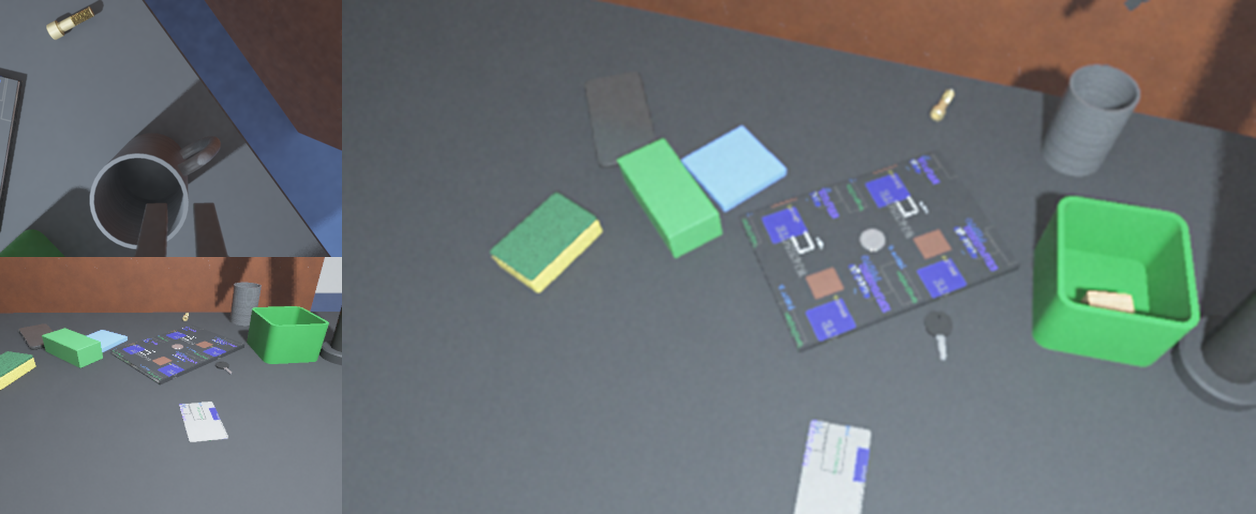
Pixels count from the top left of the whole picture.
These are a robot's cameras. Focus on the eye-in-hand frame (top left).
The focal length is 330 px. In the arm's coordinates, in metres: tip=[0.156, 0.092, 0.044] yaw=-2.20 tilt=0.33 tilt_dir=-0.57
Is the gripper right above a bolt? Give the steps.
Bolt: at (68, 23)
Spot straight below the gripper: (181, 165)
Offset right in the picture: about -0.105 m
Offset up in the picture: about 0.118 m
Picture right, in the arm's axes = (cos(yaw), sin(yaw)) = (cos(-2.20), sin(-2.20)) = (-0.589, -0.808)
Picture up, in the arm's axes = (-sin(yaw), cos(yaw)) = (0.808, -0.589)
Move = offset right * picture right + offset up * picture up = -0.105 * (-0.589, -0.808) + 0.118 * (0.808, -0.589) = (0.157, 0.015) m
New position = tip + move = (0.156, 0.092) + (0.157, 0.015) = (0.313, 0.107) m
Length of the move = sqrt(0.157^2 + 0.015^2) = 0.158 m
Lined up (within 0.02 m)? 0.158 >= 0.02, so no
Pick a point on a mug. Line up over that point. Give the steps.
Mug: at (146, 184)
Spot straight below the gripper: (181, 165)
Offset right in the picture: about -0.038 m
Offset up in the picture: about -0.040 m
Picture right, in the arm's axes = (cos(yaw), sin(yaw)) = (cos(-2.20), sin(-2.20)) = (-0.589, -0.808)
Picture up, in the arm's axes = (-sin(yaw), cos(yaw)) = (0.808, -0.589)
Move = offset right * picture right + offset up * picture up = -0.038 * (-0.589, -0.808) + (-0.040) * (0.808, -0.589) = (-0.010, 0.054) m
New position = tip + move = (0.156, 0.092) + (-0.010, 0.054) = (0.146, 0.146) m
Length of the move = sqrt((-0.010)^2 + 0.054^2) = 0.055 m
Lined up to begin with (within 0.02 m)? 0.055 >= 0.02, so no
